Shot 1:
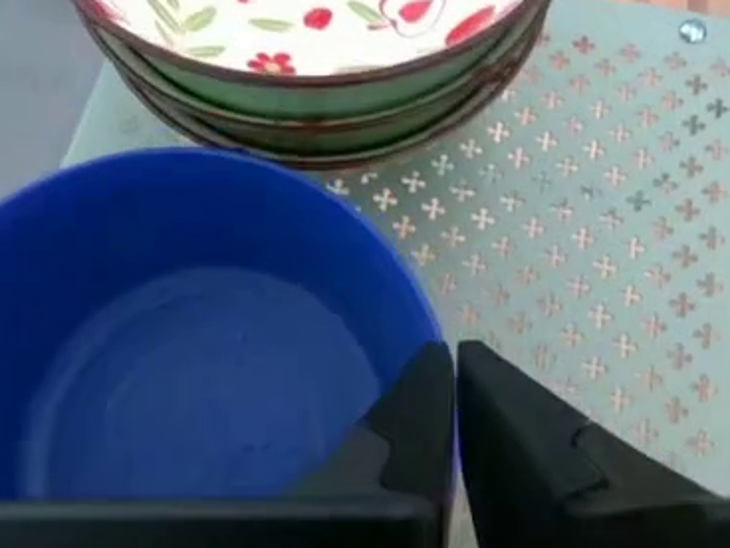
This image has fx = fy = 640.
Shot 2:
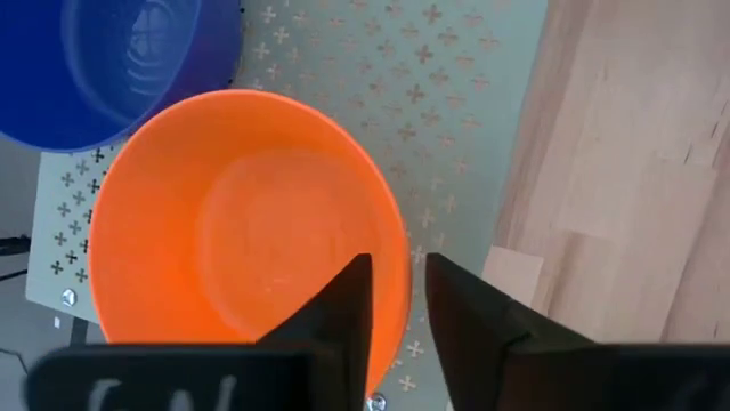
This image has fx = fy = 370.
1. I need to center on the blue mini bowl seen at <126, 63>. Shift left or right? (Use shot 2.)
Hmm, left.
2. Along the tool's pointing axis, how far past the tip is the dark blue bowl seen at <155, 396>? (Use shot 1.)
Approx. 4.8 cm.
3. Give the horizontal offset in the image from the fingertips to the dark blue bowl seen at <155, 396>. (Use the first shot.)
Best guess: 7.3 cm left.
